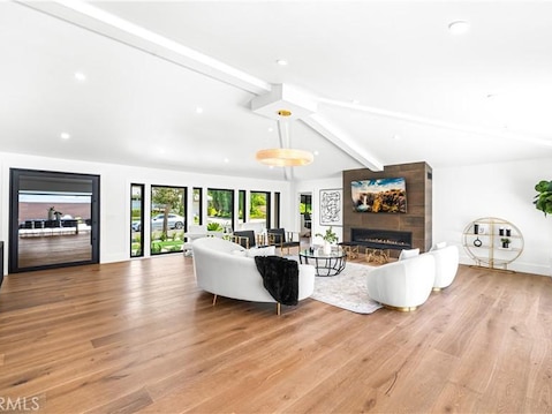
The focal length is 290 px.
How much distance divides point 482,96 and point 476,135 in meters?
2.07

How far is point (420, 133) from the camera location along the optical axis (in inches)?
210

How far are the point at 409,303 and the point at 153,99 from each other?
4826 mm

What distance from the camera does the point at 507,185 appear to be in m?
6.02

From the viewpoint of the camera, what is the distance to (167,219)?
873cm

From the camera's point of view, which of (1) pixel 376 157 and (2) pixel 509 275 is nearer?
(2) pixel 509 275

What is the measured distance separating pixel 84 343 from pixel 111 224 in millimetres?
5045

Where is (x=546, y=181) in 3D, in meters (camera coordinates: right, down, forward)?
(5.31, -0.50, 5.13)

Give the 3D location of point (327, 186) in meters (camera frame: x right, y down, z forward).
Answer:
(1.87, -0.73, 10.00)

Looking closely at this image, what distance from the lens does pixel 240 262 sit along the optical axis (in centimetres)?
388

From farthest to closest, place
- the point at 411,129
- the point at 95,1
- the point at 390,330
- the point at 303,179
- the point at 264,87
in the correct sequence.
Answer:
the point at 303,179
the point at 411,129
the point at 264,87
the point at 390,330
the point at 95,1

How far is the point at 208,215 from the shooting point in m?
9.39

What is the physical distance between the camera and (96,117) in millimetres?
5187

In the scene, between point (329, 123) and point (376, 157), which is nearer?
point (329, 123)

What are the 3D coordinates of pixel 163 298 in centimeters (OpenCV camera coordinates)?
(-165, 136, 451)

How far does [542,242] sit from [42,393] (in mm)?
8064

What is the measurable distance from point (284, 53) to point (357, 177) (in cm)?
588

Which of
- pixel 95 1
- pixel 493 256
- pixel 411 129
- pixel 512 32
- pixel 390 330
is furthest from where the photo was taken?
pixel 493 256

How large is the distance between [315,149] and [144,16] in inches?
203

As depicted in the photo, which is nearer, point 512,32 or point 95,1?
point 512,32

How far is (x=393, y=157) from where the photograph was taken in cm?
699

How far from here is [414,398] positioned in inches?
78.2

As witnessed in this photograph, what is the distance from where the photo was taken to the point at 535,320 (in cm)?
326
